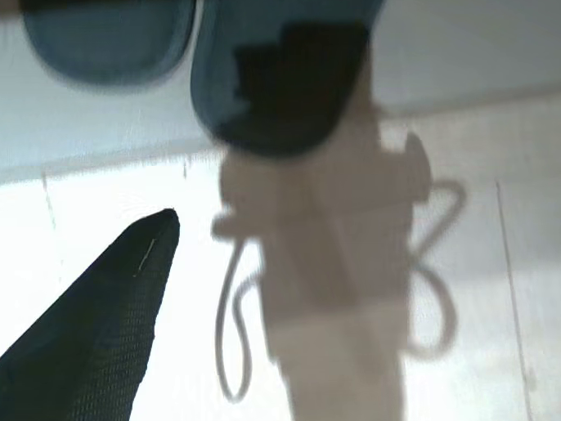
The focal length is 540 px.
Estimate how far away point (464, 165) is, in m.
0.40
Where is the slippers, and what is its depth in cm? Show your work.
Position in the image: (284, 78)
Opposite edges: (199, 30), (362, 64)
Span in pixels = sqrt((362 - 199)^2 + (64 - 30)^2) = 167 px
Actual span ≈ 8.7 cm
Depth = focal length * actual span / span in pixels = 540 * 8.7 / 167 = 28.1 cm
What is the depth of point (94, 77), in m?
0.27
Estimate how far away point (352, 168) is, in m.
0.38
